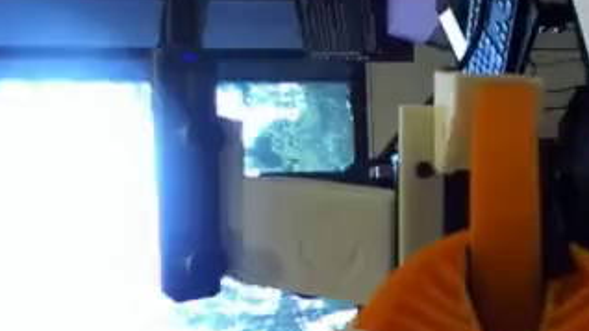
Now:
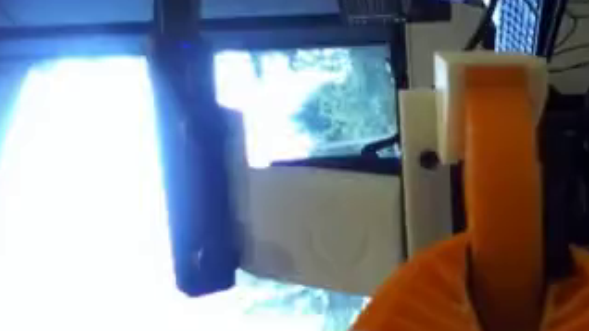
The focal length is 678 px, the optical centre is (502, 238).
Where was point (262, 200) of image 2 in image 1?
[255, 207]
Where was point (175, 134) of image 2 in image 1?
[173, 141]
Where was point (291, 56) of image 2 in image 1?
[245, 91]
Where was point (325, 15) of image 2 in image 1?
[286, 51]
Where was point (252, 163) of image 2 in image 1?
[247, 172]
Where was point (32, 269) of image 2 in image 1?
out of view
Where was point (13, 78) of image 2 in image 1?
out of view
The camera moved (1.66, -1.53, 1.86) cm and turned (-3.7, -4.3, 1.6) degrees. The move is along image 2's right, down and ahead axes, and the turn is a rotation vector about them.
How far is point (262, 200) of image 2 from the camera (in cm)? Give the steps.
In image 1: (255, 207)
Lens distortion: small
With the camera's turn undone = (255, 207) rotated by (3.7, 4.3, -1.6) degrees = (309, 170)
Disparity in x = 309 - 262 = 47 px
Pixels from centre = 309 - 502 = -193 px
Depth = (focal length * move right - pixels from centre * move ahead) / disparity = (678 * 1.66 - (-193) * 1.86) / 47 = (1125.48 - (-358.98)) / 47 = 1484.46 / 47 = 31.6 cm
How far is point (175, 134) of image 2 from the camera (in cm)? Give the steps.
In image 1: (173, 141)
Lens distortion: small
With the camera's turn undone = (173, 141) rotated by (3.7, 4.3, -1.6) degrees = (228, 108)
Disparity in x = 228 - 175 = 53 px
Pixels from centre = 228 - 502 = -274 px
Depth = (focal length * move right - pixels from centre * move ahead) / disparity = (678 * 1.66 - (-274) * 1.86) / 53 = (1125.48 - (-509.64)) / 53 = 1635.12 / 53 = 30.9 cm
